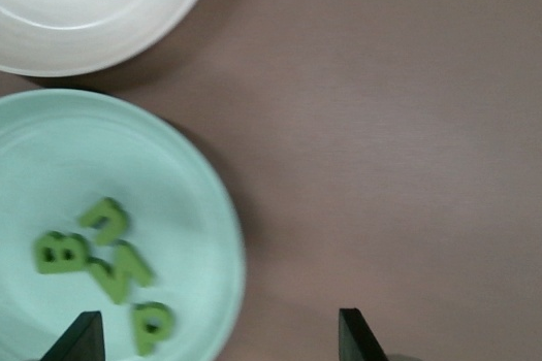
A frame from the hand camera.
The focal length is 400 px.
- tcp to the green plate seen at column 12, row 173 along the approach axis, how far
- The green plate seen at column 12, row 173 is 3.3 in ahead.
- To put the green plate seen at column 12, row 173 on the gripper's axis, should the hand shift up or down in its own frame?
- Move the gripper up.
